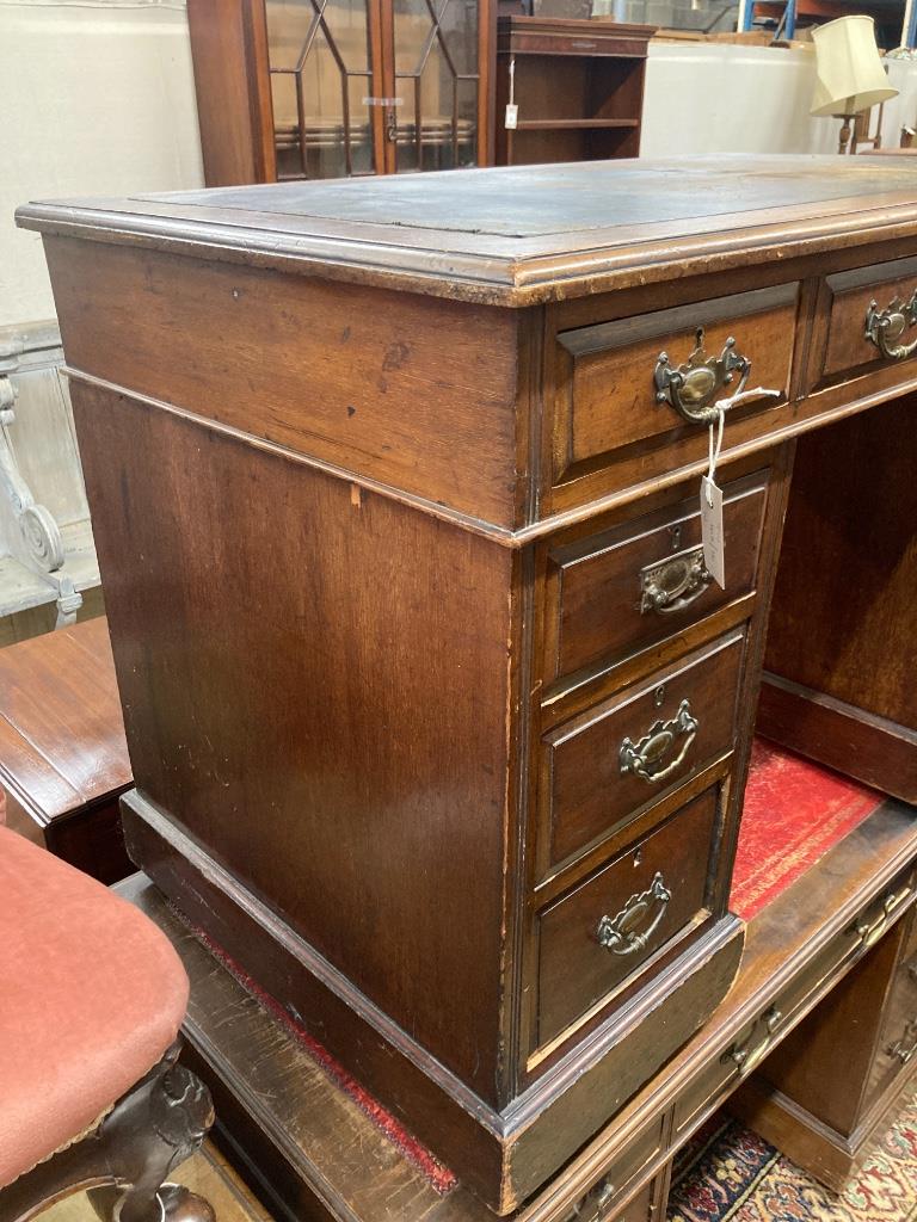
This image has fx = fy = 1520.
Guess how far the table lamp seen at <848, 71> is from the lens.
1: 3.01 metres
2: 4.91 metres
Answer: 2
What's the distance from my viewpoint to the panelled drawer front seen at <623, 915>?
1: 2.53 metres
2: 1.30 metres
Answer: 2
Compute the real length of the desk side panel seen at <318, 707>.
1: 0.69 metres
2: 0.38 metres
Answer: 1
The paper price tag seen at <713, 530> length?
1: 0.04 metres
2: 0.09 metres
Answer: 2
Give me a length estimate for the table lamp seen at <848, 71>.
1: 2.34 metres
2: 1.35 metres
3: 0.78 metres
4: 0.45 metres
Answer: 4
I'd like the distance from the camera to the string on tag seen at <714, 449>.
1: 0.59 metres
2: 0.15 metres
3: 1.16 metres
4: 0.30 metres
Answer: 3
